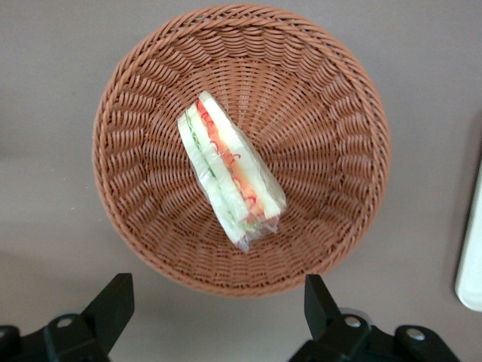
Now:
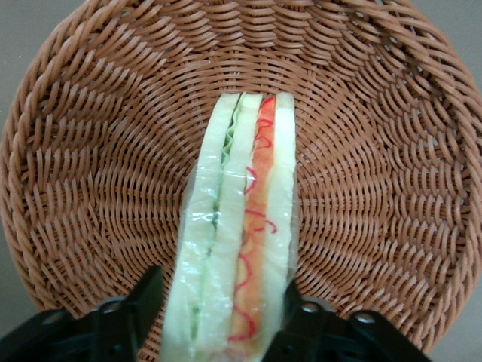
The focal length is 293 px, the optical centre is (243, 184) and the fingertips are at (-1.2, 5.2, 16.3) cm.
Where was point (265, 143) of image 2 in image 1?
[210, 124]
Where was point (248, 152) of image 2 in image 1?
[206, 134]
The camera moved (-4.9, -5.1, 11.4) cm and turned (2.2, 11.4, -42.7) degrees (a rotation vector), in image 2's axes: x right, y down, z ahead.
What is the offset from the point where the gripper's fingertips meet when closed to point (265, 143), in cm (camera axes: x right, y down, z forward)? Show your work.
Match in image 1: (210, 124)
Lens distortion: small
Without the rotation = (210, 124) rotated by (-2.2, -11.4, 42.7) degrees = (202, 106)
Parallax in x = 202 - 265 = -63 px
Pixels from centre = 202 - 243 = -41 px
Depth = (focal length * move right - pixels from centre * move ahead) / parallax = (293 * (-4.9) - (-41) * 11.4) / (-63) = (-1435.7 - (-467.4)) / (-63) = -968.3 / (-63) = 15.4 cm
Right of the camera = (x - centre x) * depth / focal length = (265 - 243) * 15.4 / 293 = 1.2 cm
Down from the camera = (y - centre y) * depth / focal length = (143 - 184) * 15.4 / 293 = -2.2 cm
Offset = (right, down, depth) - fingertips = (1.2, -2.2, 15.4) - (-1.2, 5.2, 16.3) = (2.4, -7.4, -0.9) cm
Between the fingers? no
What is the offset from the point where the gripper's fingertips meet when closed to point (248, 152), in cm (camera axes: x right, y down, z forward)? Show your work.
Match in image 1: (206, 134)
Lens distortion: small
Without the rotation = (206, 134) rotated by (-2.2, -11.4, 42.7) degrees = (192, 110)
Parallax in x = 192 - 248 = -56 px
Pixels from centre = 192 - 243 = -51 px
Depth = (focal length * move right - pixels from centre * move ahead) / parallax = (293 * (-4.9) - (-51) * 11.4) / (-56) = (-1435.7 - (-581.4)) / (-56) = -854.3 / (-56) = 15.3 cm
Right of the camera = (x - centre x) * depth / focal length = (248 - 243) * 15.3 / 293 = 0.3 cm
Down from the camera = (y - centre y) * depth / focal length = (152 - 184) * 15.3 / 293 = -1.7 cm
Offset = (right, down, depth) - fingertips = (0.3, -1.7, 15.3) - (-1.2, 5.2, 16.3) = (1.5, -6.9, -1.0) cm
Between the fingers? no
